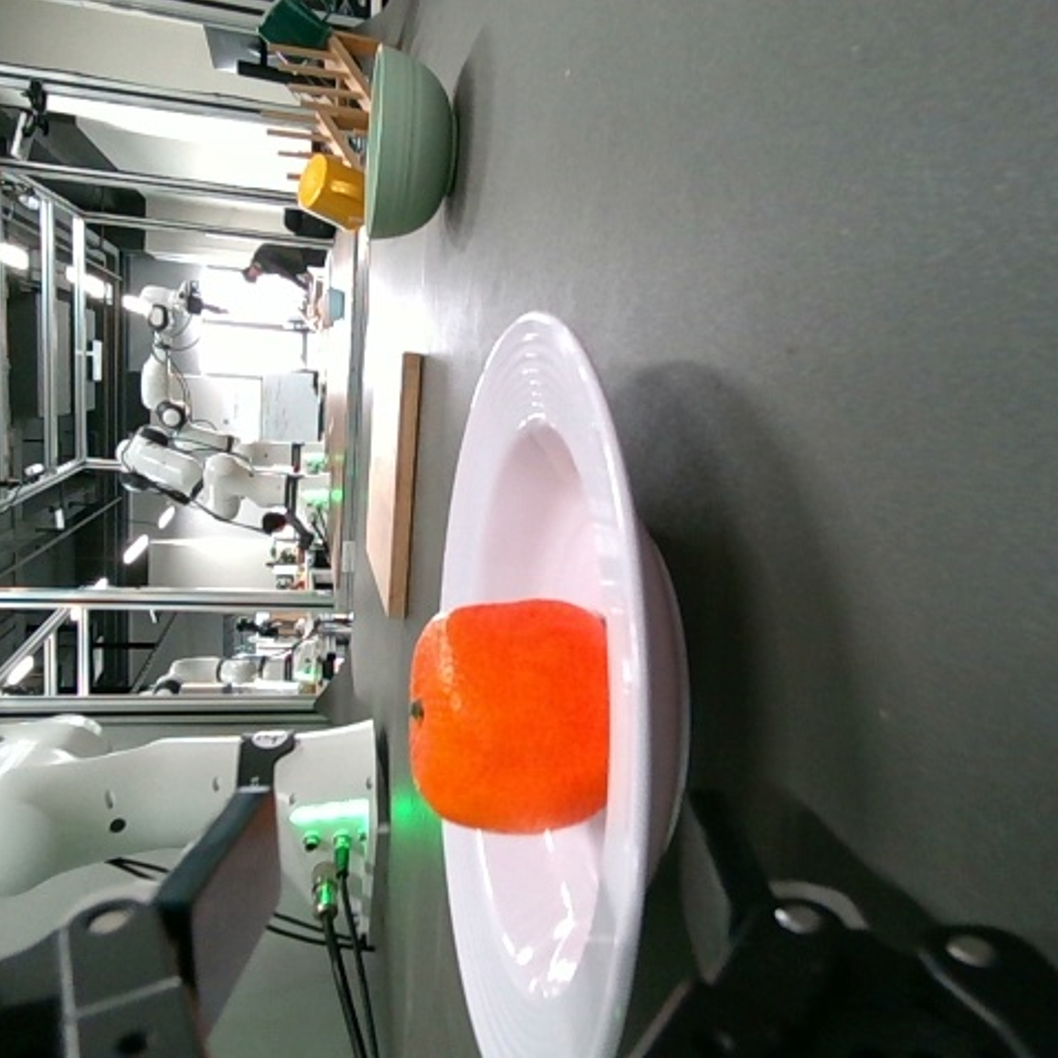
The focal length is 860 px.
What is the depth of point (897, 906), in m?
0.133
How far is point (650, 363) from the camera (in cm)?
24.3
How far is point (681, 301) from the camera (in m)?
0.224
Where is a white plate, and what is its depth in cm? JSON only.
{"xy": [546, 904], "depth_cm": 25.6}
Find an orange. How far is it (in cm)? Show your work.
Pixel: (506, 727)
Endpoints: (509, 604), (509, 831)
Span in the image = 831 − 604 = 227 px
Actual span ≈ 5.8 cm
Depth = focal length × actual span / span in the image = 860 × 5.8 / 227 = 22.0 cm
